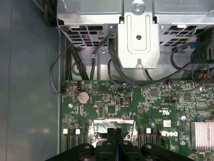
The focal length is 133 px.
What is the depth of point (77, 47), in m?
0.247
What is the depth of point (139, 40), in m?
0.154
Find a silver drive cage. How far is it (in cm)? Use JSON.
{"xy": [138, 33], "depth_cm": 15.4}
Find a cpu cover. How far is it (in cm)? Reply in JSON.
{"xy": [100, 122], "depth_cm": 22.4}
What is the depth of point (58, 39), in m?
0.225
